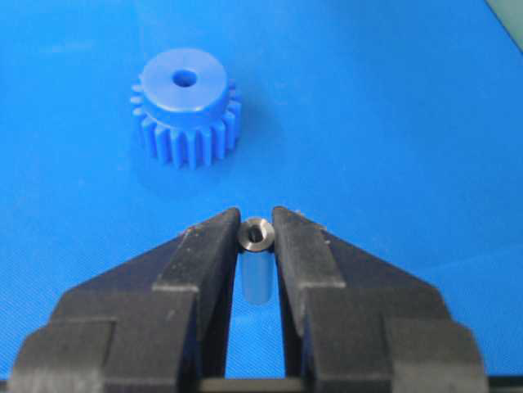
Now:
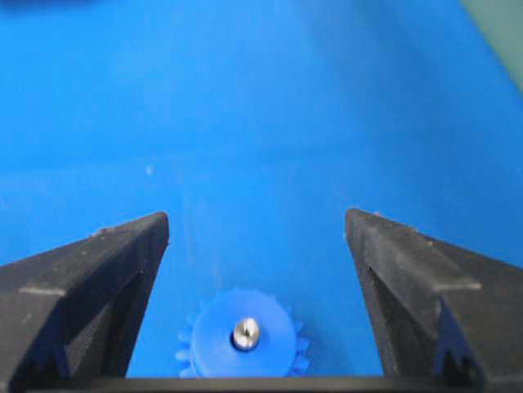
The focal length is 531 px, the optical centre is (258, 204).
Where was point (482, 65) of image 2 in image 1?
out of view
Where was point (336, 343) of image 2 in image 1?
[261, 110]
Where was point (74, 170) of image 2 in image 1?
out of view
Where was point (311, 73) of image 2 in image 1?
out of view
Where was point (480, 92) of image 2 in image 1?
out of view
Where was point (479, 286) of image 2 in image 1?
on the gripper
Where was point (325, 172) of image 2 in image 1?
out of view
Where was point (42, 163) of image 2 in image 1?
out of view
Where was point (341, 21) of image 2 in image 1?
out of view
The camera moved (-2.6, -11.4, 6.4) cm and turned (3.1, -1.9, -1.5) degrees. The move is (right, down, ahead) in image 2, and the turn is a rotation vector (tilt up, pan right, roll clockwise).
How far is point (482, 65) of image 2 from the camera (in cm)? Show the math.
Match in image 1: out of view, so can't triangulate
Depth by eye: about 41.2 cm
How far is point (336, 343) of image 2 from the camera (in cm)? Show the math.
Match in image 1: (261, 110)
Lens distortion: small
Corrected for the turn = (261, 110) rotated by (-3.1, 1.9, 1.5) degrees = (281, 140)
Parallax in y = 140 - 343 = -203 px
Pixels from centre = 140 - 204 = -64 px
Depth = (focal length * move down - pixels from centre * move ahead) / parallax = (531 * (-11.4) - (-64) * 6.4) / (-203) = (-6053.4 - (-409.6)) / (-203) = -5643.8 / (-203) = 27.8 cm
